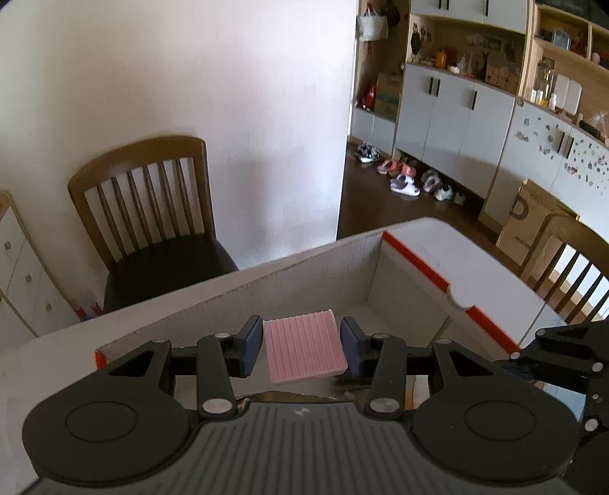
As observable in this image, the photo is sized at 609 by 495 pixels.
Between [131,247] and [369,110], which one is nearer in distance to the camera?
[131,247]

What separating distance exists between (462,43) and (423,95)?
641 millimetres

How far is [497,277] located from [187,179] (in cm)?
87.8

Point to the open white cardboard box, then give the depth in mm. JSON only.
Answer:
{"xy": [296, 282], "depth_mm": 245}

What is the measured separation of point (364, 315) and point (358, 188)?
1.935 meters

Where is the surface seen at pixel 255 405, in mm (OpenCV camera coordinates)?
(-11, 36, 60)

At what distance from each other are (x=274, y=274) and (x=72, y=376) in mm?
283

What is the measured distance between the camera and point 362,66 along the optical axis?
234.0 cm

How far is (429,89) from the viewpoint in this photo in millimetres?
1792

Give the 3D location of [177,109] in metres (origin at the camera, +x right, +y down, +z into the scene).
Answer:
(-0.377, -0.441, 0.730)

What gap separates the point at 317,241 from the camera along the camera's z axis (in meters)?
1.423

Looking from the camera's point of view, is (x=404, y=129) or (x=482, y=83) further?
(x=404, y=129)

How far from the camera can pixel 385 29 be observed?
2010 mm

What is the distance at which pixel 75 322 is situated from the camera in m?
0.862

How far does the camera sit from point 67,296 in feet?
2.773

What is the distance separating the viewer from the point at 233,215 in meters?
1.078

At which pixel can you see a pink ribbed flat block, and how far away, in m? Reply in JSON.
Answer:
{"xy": [305, 349], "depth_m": 0.130}

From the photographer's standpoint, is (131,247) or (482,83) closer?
(131,247)

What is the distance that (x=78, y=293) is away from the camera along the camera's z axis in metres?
0.870
